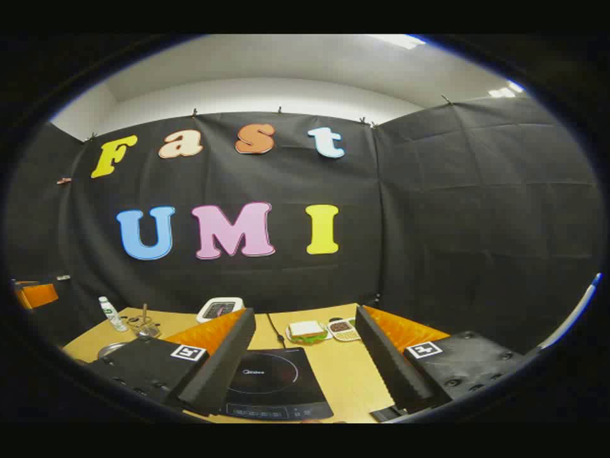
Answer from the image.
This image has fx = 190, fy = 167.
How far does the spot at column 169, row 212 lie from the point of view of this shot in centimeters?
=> 84.1
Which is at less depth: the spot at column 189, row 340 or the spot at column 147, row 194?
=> spot at column 189, row 340
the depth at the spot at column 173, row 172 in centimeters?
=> 82.8
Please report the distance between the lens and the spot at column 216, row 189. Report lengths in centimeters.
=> 92.7
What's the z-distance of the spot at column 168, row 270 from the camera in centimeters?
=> 84.7
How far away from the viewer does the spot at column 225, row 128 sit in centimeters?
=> 93.0
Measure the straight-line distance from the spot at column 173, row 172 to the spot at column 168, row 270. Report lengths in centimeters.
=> 62.7
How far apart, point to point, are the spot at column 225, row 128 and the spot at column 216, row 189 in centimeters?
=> 46.7
